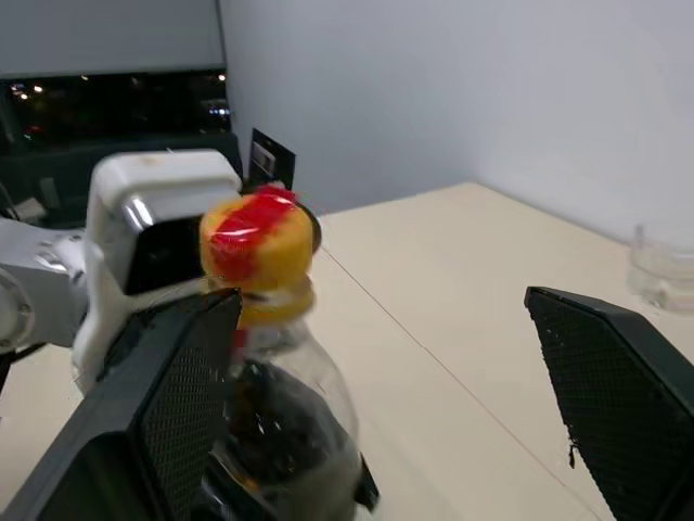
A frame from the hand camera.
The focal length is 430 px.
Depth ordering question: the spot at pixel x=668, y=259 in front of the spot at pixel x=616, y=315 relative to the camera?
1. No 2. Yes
1.
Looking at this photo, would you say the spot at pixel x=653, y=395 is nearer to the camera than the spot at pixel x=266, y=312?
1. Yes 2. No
1.
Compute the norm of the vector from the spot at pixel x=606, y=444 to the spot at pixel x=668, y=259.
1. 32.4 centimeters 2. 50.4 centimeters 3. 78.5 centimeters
2.
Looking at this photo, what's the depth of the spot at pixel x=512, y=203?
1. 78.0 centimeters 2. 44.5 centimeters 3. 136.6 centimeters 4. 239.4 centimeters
1.
